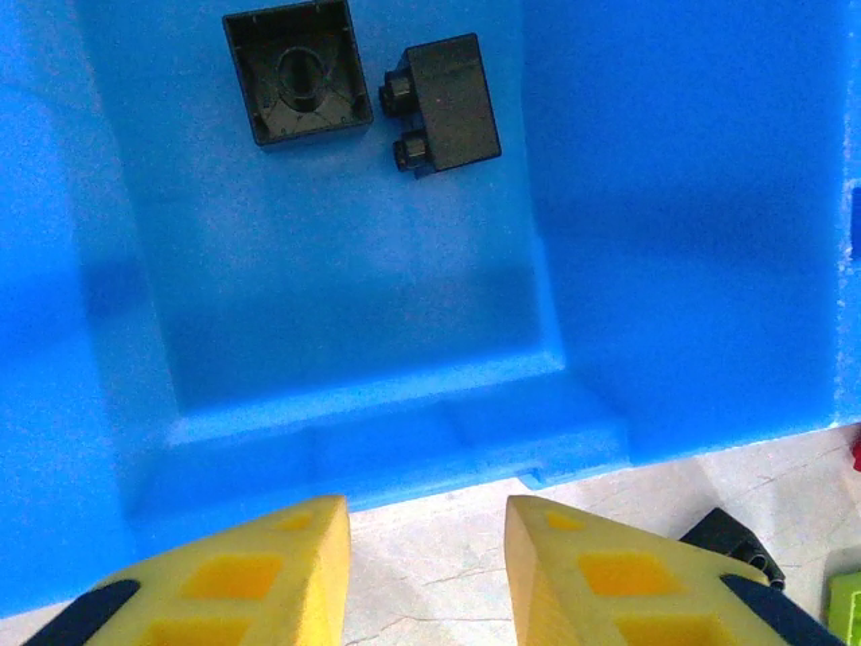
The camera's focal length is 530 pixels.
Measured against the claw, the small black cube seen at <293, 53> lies left.
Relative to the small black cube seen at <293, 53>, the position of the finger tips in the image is lower.
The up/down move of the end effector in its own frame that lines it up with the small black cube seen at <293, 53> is 7.6 cm up.
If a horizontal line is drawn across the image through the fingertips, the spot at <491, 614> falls below it.
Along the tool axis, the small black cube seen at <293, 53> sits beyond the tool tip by 8.5 cm.
